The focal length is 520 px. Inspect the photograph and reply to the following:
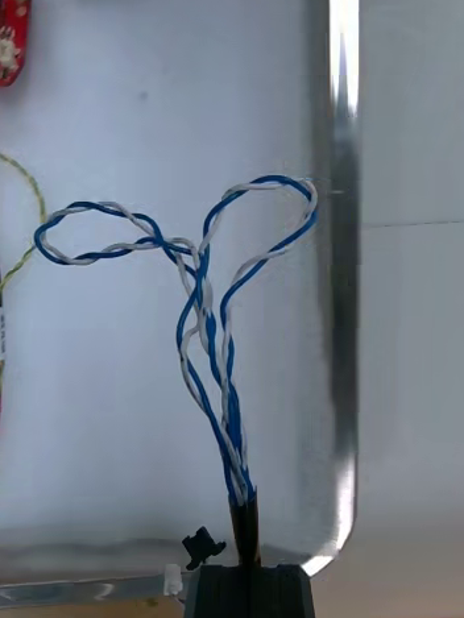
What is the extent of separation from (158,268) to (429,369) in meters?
0.141

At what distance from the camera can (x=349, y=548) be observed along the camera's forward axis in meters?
0.272

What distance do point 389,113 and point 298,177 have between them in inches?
1.97

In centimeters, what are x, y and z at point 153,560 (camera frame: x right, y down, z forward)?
(-4.0, 12.7, 25.8)

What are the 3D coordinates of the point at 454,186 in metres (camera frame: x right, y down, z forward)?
(0.104, -0.057, 0.240)

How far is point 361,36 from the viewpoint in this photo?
8.95 inches

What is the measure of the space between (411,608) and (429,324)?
163 millimetres

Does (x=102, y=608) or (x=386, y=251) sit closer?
(x=386, y=251)

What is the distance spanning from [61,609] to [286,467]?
0.143 m

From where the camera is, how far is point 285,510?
26.6 cm

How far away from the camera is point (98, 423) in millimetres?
248

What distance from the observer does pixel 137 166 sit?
0.756ft

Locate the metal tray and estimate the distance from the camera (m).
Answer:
[338, 144], 0.233 m

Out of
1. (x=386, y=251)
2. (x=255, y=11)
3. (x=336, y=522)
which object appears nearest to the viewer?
(x=255, y=11)

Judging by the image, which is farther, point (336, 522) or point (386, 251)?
point (336, 522)

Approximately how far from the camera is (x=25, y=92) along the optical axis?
224mm

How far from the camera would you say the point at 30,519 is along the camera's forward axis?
0.255 metres

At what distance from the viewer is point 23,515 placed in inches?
10.01
